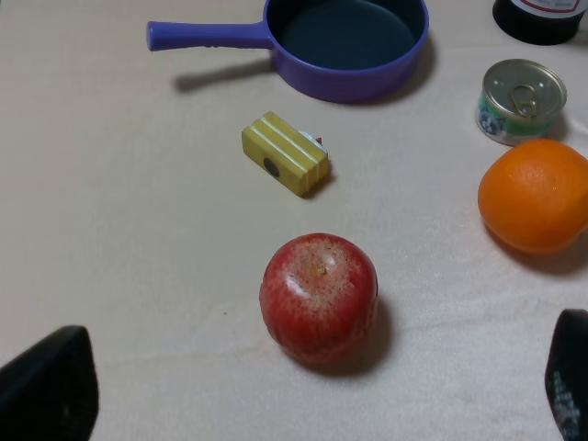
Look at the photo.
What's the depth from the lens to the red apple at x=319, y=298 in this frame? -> 31.2 centimetres
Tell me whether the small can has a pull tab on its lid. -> Yes, it does.
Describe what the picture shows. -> A pale tabletop holds a red apple, an orange, a yellow block, a small can, a purple-blue toy pan and part of a dark bottle or jar, with black gripper fingers at the lower edges.
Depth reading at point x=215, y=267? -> 39.7 centimetres
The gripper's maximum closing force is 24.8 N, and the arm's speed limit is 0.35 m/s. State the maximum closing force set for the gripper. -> The gripper's maximum closing force is 24.8 N.
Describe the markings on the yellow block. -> It has thin white lines along its top and a dark round spot on its side.
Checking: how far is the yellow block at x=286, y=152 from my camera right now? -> 42.0 centimetres
